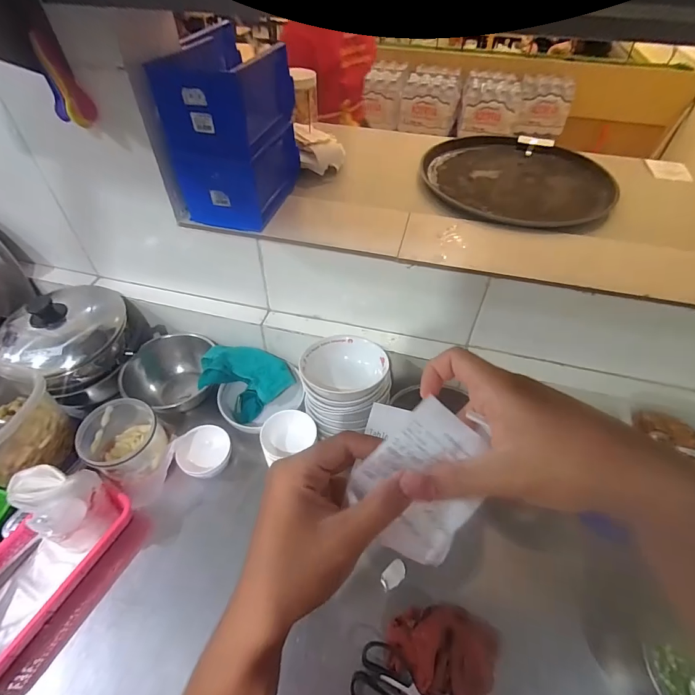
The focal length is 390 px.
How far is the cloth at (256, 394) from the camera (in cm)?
78.1
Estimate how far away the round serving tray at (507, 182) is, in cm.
82.6
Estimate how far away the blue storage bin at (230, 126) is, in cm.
64.1
